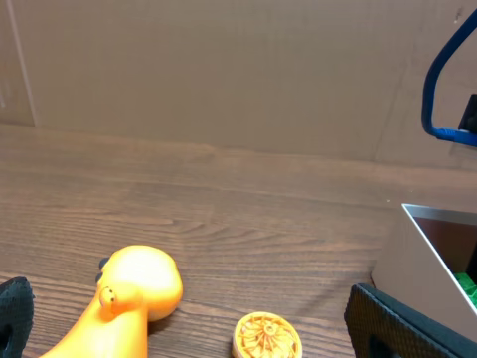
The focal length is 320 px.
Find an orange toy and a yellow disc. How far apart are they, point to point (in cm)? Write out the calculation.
Orange toy: at (138, 291), depth ~ 23.2 cm
Yellow disc: at (264, 334), depth ~ 25.0 cm
Offset across the image ~ 10.3 cm
Depth offset = 25.0 - 23.2 = 1.8 cm
Total distance = sqrt(offset across the image**2 + depth offset**2) = sqrt(10.3**2 + 1.8**2) = 10.5 cm
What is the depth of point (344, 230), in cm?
40.7
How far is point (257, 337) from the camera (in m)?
0.247
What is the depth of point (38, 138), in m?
0.621
